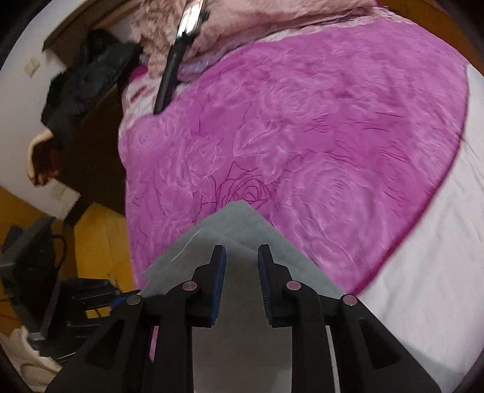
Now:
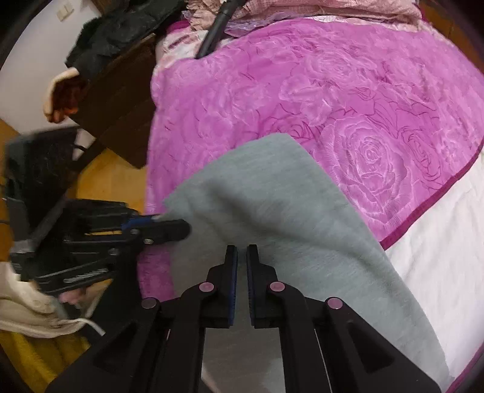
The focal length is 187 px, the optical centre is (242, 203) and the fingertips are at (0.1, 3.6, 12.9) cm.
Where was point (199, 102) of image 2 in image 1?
[158, 174]
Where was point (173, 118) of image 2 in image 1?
[139, 192]
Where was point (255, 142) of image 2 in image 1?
[212, 217]
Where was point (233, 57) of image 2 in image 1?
[187, 110]
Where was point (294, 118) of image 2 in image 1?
[250, 178]
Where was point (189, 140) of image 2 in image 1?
[155, 217]
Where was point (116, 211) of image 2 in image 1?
[102, 292]
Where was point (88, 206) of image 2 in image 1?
[79, 287]
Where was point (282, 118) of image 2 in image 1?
[239, 178]
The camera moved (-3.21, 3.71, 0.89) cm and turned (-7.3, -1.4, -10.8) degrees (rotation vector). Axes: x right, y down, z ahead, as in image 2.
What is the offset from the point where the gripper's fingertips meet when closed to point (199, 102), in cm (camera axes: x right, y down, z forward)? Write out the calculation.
In image 1: (158, 174)
Lens distortion: too large to triangulate
Depth by eye ~ 18.3 cm
Right of the camera ~ -4.8 cm
Down from the camera ~ -11.2 cm
Offset = (right, down, depth) - fingertips = (-4.8, -11.2, 18.3) - (0.1, 3.6, 12.9) = (-4.9, -14.8, 5.4) cm
Between the fingers? no
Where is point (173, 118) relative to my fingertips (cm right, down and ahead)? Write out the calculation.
In image 1: (139, 192)
Lens distortion: too large to triangulate
Depth by eye ~ 18.5 cm
Right of the camera ~ -7.7 cm
Down from the camera ~ -9.6 cm
Offset = (right, down, depth) - fingertips = (-7.7, -9.6, 18.5) - (0.1, 3.6, 12.9) = (-7.8, -13.2, 5.6) cm
Between the fingers? no
